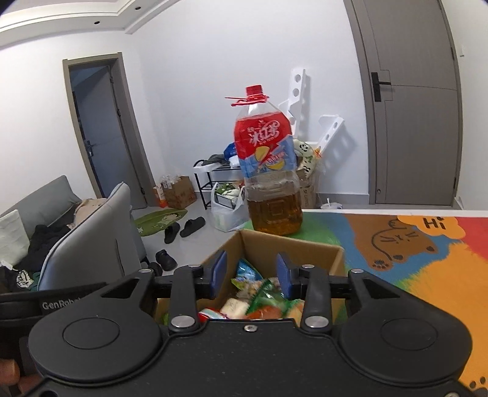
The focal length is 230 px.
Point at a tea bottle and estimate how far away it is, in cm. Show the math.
Location: (268, 174)
Edge pixels: (240, 166), (296, 155)
Span in the image = √((296 - 240)² + (166 - 155)²) = 57 px
Real span ≈ 10.3 cm
Depth = focal length × real span / span in the image = 230 × 10.3 / 57 = 41.6 cm
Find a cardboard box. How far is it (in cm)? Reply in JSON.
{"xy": [293, 247], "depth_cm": 28.1}
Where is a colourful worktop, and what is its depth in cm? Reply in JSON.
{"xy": [427, 260], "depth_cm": 29.3}
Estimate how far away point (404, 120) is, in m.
1.391
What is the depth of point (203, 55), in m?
1.815
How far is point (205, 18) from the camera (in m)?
1.609
